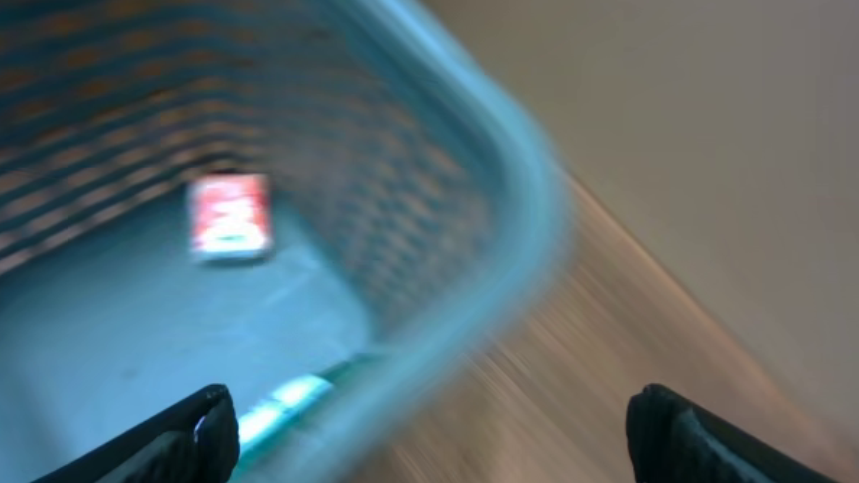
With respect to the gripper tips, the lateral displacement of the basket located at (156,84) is 0.195 m to the left.
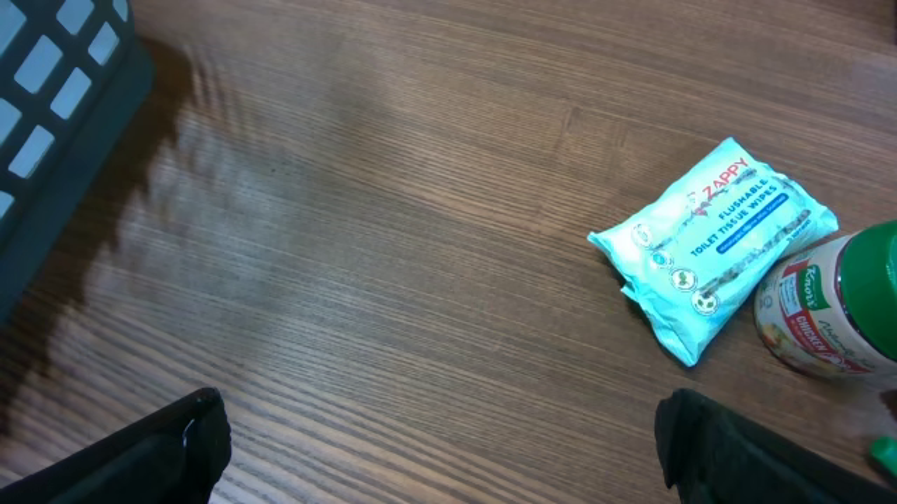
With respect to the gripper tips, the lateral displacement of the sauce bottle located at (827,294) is 0.173 m to the right.
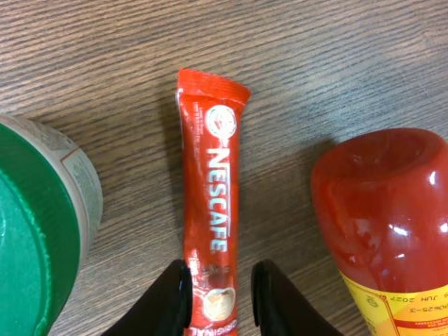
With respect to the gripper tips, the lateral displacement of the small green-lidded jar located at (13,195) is 0.038 m to the left.
